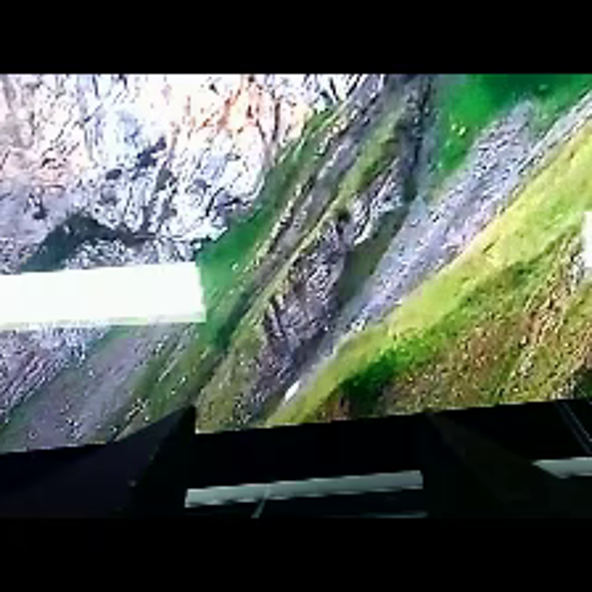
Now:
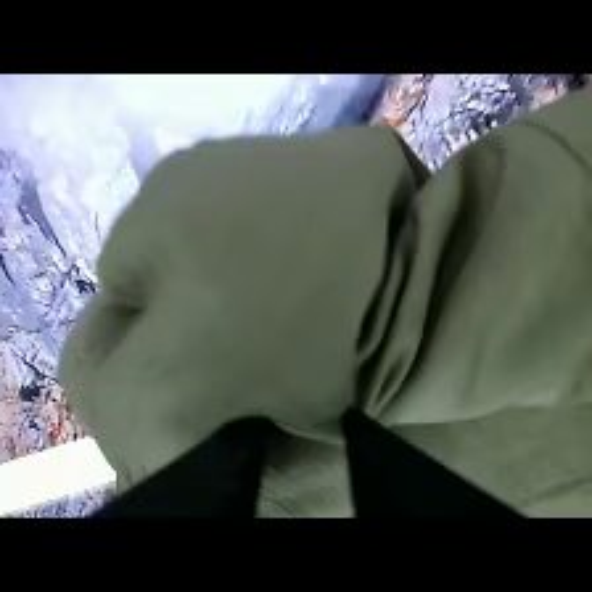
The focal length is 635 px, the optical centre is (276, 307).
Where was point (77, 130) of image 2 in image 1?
out of view
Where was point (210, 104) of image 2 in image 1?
out of view
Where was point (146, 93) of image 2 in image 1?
out of view
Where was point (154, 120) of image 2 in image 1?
out of view
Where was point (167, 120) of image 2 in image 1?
out of view
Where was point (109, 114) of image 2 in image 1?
out of view
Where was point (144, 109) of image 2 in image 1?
out of view
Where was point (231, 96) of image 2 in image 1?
out of view
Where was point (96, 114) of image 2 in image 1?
out of view
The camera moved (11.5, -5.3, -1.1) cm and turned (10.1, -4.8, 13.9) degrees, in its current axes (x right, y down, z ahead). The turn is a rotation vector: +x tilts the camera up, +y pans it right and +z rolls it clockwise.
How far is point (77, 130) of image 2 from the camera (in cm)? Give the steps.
Match in image 1: out of view, so can't triangulate
Estimated depth ≈ 30.7 cm
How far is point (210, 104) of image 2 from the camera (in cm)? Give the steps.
Match in image 1: out of view, so can't triangulate
Estimated depth ≈ 29.5 cm
